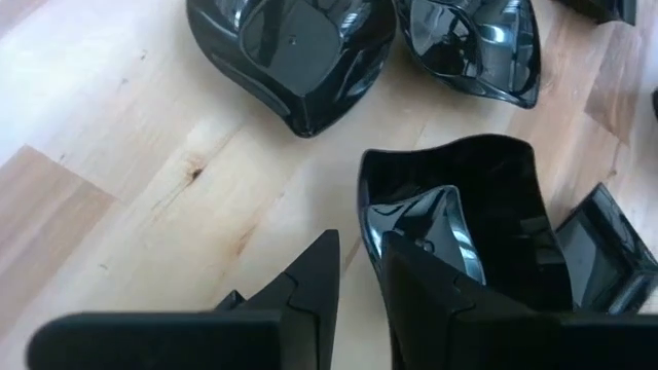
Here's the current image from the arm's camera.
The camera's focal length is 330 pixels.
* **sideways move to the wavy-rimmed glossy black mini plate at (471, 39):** Right 6.4cm
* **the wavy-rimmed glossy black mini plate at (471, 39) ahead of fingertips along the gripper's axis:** 9.4cm
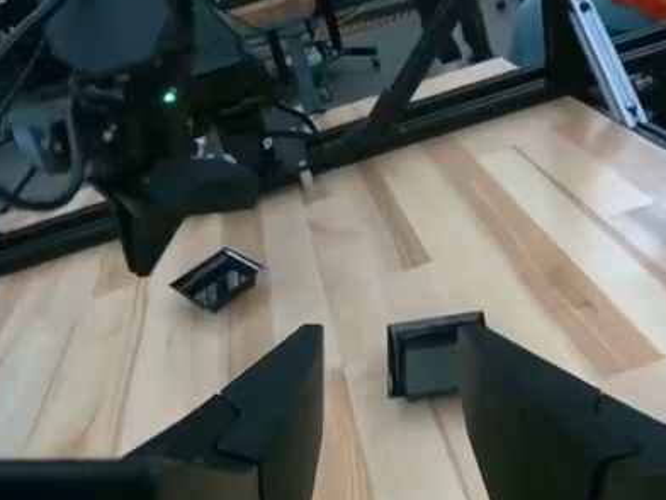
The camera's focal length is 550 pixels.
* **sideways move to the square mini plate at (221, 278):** Left 11.5cm
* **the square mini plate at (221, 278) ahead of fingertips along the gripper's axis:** 34.0cm
